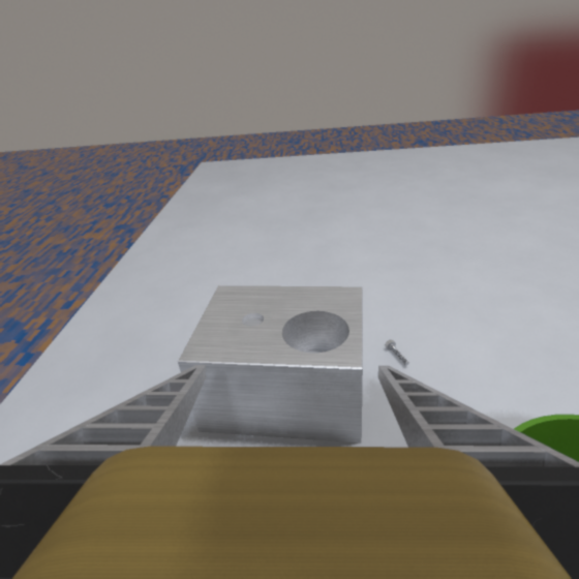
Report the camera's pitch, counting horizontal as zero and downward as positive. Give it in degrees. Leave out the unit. 32
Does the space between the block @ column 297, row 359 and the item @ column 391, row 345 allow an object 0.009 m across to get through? yes
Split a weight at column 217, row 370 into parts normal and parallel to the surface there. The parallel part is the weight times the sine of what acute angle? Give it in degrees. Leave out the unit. 90
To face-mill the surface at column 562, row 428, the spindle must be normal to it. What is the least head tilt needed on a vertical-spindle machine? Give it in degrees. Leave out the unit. 90
